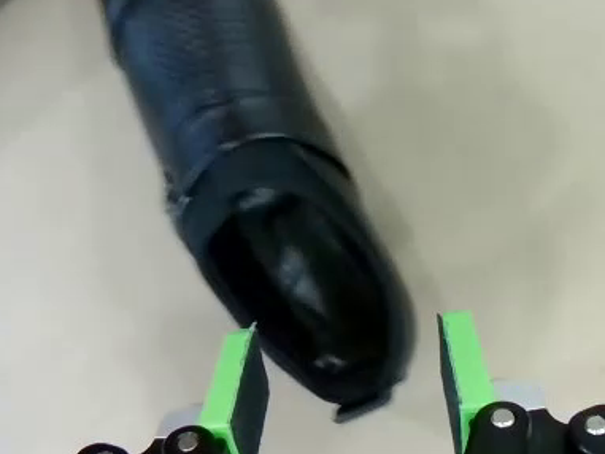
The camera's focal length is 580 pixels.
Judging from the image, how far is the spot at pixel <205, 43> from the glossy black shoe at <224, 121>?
I get 3.9 centimeters.
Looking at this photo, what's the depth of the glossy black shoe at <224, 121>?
21.7 centimeters or so.
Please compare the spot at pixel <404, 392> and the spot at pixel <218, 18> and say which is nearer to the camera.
The spot at pixel <218, 18> is closer to the camera.
